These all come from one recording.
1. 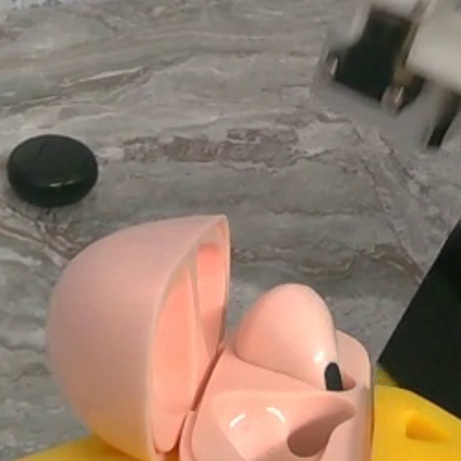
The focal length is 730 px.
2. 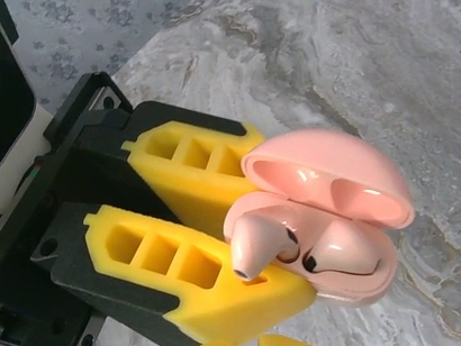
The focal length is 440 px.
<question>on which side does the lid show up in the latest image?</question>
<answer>right</answer>
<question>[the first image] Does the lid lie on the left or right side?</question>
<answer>left</answer>
